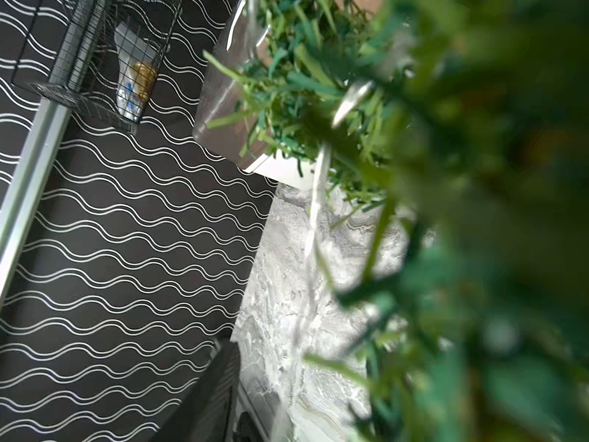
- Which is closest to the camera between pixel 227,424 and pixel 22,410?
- Pixel 227,424.
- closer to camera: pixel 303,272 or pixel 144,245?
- Pixel 303,272.
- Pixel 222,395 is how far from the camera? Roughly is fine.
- 7 cm.
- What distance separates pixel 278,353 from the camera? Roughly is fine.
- 43 cm.
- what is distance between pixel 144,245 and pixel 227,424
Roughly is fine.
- 53 cm.
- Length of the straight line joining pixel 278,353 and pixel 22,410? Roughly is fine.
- 44 cm.
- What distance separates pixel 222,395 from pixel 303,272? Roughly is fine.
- 36 cm.
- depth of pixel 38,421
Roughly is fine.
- 46 cm.
